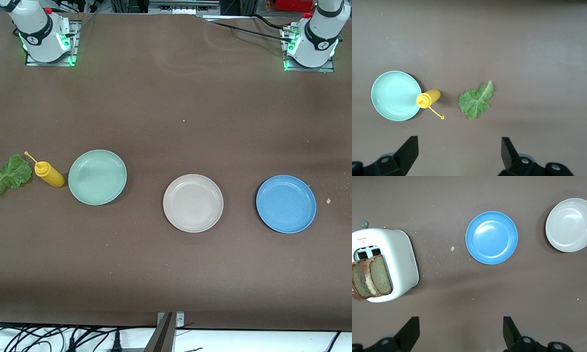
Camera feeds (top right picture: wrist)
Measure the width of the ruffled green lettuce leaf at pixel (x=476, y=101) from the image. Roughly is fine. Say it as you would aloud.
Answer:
five inches
